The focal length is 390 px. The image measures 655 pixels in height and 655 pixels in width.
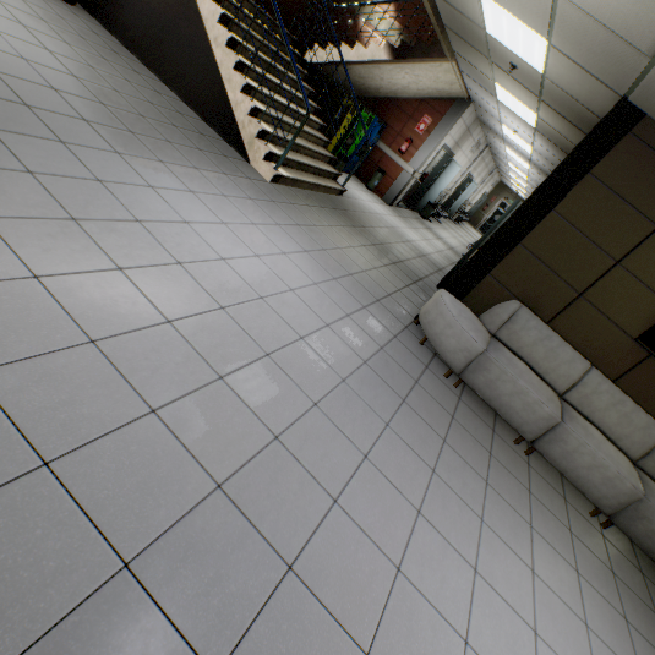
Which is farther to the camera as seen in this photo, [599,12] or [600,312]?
[600,312]

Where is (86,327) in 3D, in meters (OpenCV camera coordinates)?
(-1.27, 0.00, 2.15)

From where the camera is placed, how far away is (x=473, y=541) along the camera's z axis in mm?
2725

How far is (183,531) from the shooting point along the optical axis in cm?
169

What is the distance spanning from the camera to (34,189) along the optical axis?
271cm

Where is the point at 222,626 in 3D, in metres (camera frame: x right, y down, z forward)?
(-0.40, 1.13, 1.52)

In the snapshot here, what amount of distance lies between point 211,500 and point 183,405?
0.53 meters

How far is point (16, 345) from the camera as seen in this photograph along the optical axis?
1.86 meters

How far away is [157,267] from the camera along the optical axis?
2869mm

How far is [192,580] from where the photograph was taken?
62.1 inches

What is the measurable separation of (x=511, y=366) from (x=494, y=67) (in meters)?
5.07

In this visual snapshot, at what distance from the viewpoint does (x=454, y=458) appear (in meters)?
3.38

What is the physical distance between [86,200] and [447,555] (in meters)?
3.51

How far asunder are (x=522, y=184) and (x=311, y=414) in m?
19.1

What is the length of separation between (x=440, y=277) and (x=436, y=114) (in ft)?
15.8

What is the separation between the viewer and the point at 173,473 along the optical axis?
1845 mm

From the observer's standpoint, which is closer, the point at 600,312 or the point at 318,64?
the point at 600,312

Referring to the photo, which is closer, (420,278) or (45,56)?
(45,56)

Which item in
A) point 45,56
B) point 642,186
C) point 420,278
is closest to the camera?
point 642,186

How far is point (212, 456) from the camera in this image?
2026mm

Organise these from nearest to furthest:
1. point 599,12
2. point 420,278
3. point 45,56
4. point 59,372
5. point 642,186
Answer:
point 59,372 → point 599,12 → point 642,186 → point 45,56 → point 420,278

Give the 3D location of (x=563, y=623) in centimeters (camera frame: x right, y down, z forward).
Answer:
(164, 205, 266)

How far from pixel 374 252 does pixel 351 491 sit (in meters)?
4.84
